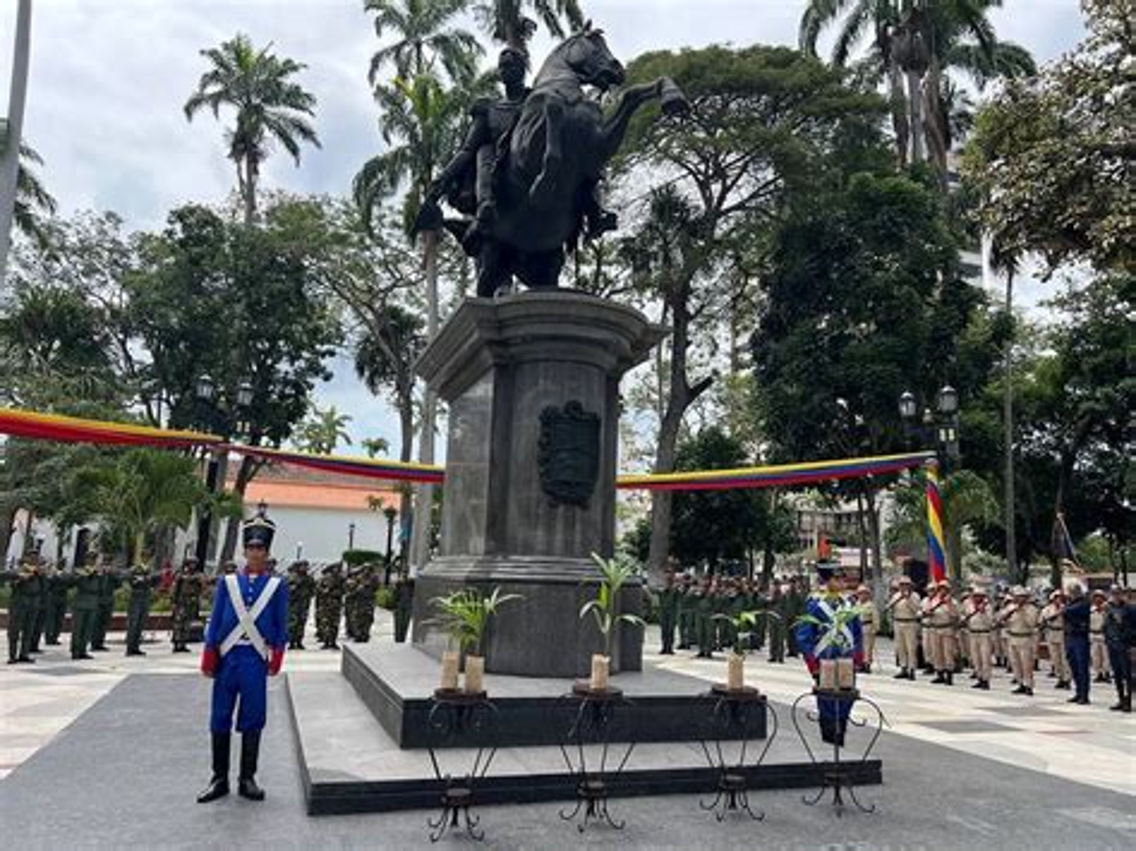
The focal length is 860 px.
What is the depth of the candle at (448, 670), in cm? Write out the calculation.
Endpoints: (451, 649), (448, 690)
Actual size ~ 28.9 cm
Size in pixels = sqrt((451 - 448)**2 + (690 - 649)**2) = 41 px
Depth = focal length * actual size / size in pixels = 860 * 28.9 / 41 = 606.2 cm
